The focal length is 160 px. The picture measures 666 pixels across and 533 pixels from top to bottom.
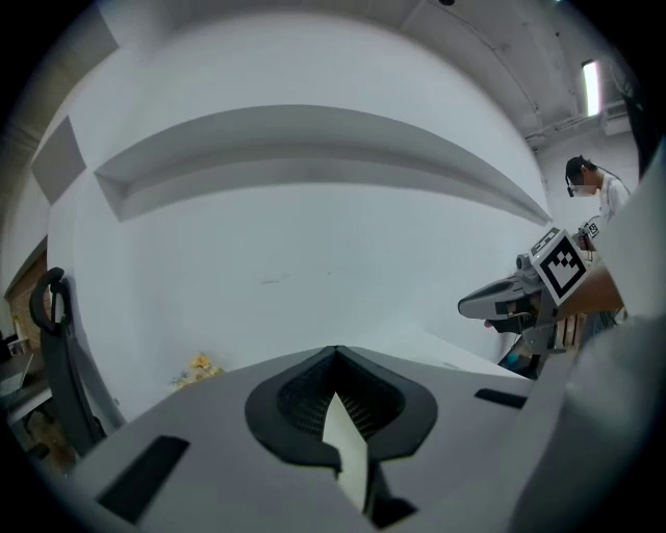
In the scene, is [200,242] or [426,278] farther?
[426,278]

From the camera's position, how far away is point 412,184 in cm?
55.2

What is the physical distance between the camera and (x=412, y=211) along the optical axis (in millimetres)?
550

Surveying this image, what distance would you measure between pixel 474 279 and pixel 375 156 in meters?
0.769

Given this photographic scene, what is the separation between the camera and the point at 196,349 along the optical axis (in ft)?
1.199

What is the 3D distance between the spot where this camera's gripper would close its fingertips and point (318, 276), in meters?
0.359

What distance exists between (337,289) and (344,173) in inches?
15.20

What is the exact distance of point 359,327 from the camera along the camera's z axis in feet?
1.632

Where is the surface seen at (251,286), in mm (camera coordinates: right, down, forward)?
(-235, 57, 416)

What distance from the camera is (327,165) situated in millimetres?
465

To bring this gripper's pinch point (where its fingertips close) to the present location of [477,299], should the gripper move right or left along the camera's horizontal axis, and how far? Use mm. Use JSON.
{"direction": "right", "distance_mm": 204}

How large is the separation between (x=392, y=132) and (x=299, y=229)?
45.1 cm

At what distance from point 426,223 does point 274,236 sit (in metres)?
0.566

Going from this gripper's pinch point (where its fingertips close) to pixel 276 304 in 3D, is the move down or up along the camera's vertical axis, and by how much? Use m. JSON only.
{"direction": "down", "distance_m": 0.055}

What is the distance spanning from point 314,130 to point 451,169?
2.318 ft

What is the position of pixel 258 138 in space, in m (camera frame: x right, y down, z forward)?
(-0.231, -0.393, 0.375)

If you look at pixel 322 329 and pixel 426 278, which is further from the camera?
pixel 426 278

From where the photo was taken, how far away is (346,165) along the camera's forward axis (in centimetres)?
48.1

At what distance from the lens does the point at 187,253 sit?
1.197 ft

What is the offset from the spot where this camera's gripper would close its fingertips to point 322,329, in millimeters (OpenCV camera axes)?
(-45, 141, 357)

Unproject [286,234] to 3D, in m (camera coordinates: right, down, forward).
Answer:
(-0.137, -0.094, 0.439)

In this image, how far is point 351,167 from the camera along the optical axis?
1.594ft

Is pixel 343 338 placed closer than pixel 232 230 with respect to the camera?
No

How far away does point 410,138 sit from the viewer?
0.436 meters

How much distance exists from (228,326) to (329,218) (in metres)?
0.447
